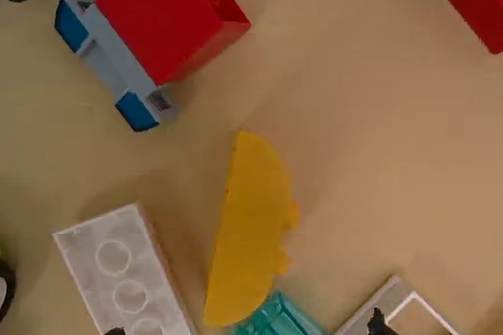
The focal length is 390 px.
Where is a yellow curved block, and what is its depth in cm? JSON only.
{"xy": [259, 209], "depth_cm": 12.6}
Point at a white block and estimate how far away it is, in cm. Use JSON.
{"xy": [110, 251], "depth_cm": 14.1}
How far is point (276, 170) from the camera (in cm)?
12.6
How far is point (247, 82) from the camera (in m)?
0.145
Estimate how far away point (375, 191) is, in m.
0.154
